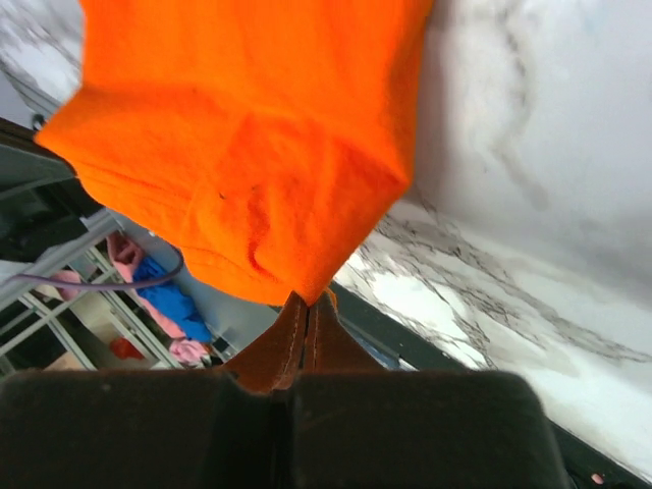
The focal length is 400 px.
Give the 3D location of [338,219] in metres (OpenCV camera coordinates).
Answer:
(0.003, -0.009, 0.132)

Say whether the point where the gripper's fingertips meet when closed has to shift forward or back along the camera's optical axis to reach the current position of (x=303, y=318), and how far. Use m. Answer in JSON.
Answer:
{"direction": "back", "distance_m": 0.035}

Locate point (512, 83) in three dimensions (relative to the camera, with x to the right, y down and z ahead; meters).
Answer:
(0.047, -0.042, 0.102)

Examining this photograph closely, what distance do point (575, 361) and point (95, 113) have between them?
24.7 centimetres

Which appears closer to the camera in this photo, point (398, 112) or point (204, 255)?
point (398, 112)

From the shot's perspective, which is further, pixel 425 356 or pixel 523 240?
pixel 425 356

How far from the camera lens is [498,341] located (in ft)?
0.594

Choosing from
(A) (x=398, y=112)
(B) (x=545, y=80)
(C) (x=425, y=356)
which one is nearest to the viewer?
(B) (x=545, y=80)

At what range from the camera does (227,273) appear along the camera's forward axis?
0.537ft

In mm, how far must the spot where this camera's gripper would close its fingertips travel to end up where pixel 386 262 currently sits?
65

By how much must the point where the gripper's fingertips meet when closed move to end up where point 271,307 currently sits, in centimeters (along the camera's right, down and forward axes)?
(-5.2, 4.1, 25.4)

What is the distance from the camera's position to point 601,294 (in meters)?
0.126

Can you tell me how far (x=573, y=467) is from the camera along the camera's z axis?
20.8 cm

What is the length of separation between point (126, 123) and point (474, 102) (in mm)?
163

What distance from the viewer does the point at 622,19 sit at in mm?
80

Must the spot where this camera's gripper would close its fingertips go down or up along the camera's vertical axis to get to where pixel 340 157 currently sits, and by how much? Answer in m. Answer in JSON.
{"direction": "up", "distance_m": 0.049}

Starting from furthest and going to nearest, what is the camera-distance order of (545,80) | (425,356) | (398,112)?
(425,356) > (398,112) > (545,80)

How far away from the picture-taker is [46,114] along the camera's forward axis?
55.2 cm

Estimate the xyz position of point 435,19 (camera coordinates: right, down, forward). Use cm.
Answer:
(2.8, -6.0, 10.5)

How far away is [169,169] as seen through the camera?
0.185m

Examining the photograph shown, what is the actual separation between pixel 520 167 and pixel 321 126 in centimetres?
6.4

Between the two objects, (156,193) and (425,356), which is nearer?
(156,193)

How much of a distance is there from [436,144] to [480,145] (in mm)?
16

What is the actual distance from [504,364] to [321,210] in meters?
0.123

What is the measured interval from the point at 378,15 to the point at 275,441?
0.104 meters

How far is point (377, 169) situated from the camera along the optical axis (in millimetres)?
128

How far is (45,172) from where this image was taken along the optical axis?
21.9cm
